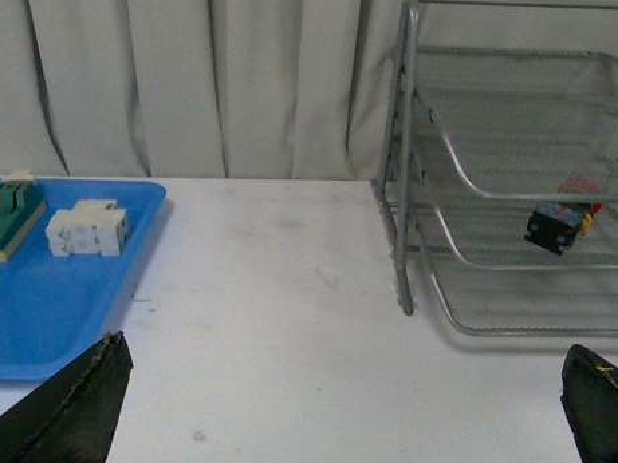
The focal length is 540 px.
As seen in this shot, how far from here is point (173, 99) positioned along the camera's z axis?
26.34 inches

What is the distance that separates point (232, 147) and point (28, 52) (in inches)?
10.77

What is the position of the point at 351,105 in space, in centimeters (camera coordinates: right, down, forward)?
(5.5, -16.3, 68.9)

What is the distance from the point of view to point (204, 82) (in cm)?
65.7

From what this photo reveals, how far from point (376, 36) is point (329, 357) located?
1.252 feet

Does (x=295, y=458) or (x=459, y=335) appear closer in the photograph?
(x=295, y=458)

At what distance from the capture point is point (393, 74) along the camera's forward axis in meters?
0.63

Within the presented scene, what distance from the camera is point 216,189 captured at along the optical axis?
723mm

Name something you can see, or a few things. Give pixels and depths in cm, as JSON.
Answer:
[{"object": "rack", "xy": [404, 153], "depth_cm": 51.4}, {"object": "green-topped block", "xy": [2, 220], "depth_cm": 57.2}, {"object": "white block", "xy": [90, 230], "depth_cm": 55.8}]

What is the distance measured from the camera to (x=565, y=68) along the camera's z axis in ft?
2.14

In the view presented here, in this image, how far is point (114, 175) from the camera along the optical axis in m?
0.73

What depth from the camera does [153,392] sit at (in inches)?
16.57

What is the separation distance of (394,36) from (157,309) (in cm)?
41.0

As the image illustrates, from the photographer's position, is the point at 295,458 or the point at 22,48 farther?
the point at 22,48

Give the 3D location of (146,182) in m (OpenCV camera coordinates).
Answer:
(-0.206, -0.062, 0.672)

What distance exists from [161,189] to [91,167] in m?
0.14

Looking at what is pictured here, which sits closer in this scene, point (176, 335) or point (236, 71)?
point (176, 335)

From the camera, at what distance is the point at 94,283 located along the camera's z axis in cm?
53.5
